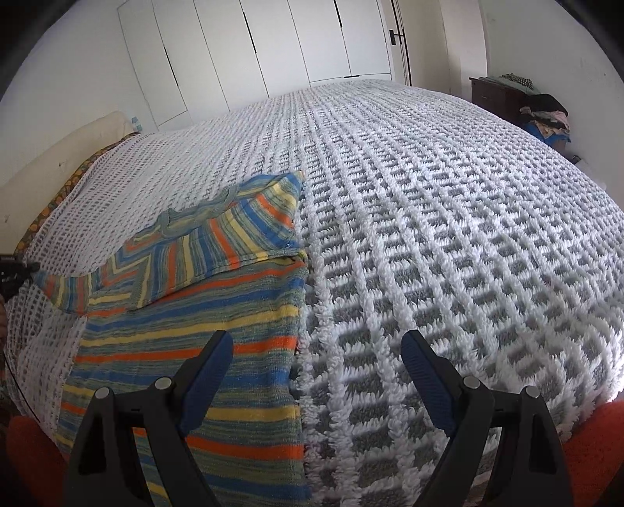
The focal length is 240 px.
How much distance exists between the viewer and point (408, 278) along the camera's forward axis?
208 mm

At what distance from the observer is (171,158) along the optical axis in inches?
30.40

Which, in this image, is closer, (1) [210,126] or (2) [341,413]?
(2) [341,413]

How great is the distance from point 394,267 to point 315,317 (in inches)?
3.40

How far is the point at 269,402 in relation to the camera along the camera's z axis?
145mm

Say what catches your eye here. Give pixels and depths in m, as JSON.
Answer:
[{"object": "white-and-grey waffle-knit bedspread", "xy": [449, 218], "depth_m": 0.244}]

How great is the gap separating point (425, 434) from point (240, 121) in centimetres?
118.6

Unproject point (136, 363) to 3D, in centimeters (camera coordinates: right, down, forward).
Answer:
(-19.0, 10.1, 18.6)

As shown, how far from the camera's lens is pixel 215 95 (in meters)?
1.697

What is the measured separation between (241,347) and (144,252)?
0.883ft

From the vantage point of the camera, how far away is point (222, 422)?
0.452 ft

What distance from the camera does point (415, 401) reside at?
131mm

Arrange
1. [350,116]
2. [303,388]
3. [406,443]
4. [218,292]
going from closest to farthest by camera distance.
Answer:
[406,443], [303,388], [218,292], [350,116]

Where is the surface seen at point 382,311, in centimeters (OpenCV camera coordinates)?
(5.4, 3.6, 19.0)

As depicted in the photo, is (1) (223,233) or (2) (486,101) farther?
(2) (486,101)

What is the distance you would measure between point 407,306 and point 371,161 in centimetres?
27.8

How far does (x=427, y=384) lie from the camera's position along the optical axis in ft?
0.259

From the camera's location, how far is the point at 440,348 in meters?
0.151
